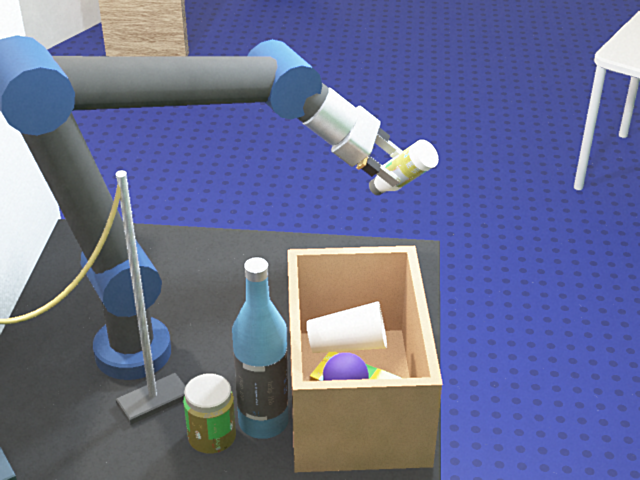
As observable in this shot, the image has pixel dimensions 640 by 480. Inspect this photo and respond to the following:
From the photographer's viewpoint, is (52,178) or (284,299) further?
(284,299)

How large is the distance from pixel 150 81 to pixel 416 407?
576 millimetres

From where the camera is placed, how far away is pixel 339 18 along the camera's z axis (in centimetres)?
414.2

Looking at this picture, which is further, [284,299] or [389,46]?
[389,46]

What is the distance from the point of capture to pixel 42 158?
1.319 m

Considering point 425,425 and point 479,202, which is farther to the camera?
point 479,202

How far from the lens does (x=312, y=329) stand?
1493mm

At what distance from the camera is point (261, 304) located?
1355 mm

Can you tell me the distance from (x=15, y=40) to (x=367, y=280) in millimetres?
648

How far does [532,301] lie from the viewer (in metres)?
2.742

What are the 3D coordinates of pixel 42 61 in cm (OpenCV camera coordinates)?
(-34.3, -22.1, 123.9)

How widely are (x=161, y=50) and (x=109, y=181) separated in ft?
2.733

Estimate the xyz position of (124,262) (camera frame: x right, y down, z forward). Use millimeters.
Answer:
(-287, 33, 1468)

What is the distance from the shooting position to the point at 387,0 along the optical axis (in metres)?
4.283

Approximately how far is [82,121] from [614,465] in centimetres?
213.3

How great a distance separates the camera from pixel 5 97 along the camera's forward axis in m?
1.218

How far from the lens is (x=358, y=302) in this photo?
1.626 meters

